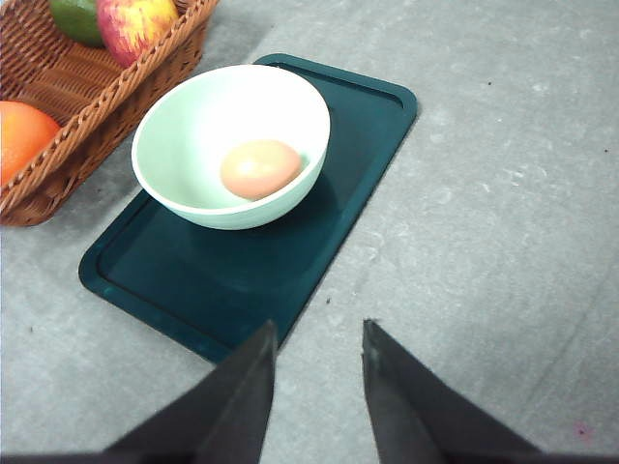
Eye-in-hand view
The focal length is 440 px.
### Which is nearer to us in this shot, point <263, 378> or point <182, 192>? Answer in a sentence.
Point <263, 378> is closest.

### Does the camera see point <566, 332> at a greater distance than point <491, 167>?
no

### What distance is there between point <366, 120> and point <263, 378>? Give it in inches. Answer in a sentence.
The distance is about 11.7 inches.

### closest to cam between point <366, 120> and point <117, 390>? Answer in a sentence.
The closer one is point <117, 390>.

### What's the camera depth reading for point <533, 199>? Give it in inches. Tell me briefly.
Somewhere near 12.4 inches.

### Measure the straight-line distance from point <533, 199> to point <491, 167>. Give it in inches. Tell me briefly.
Approximately 1.5 inches.

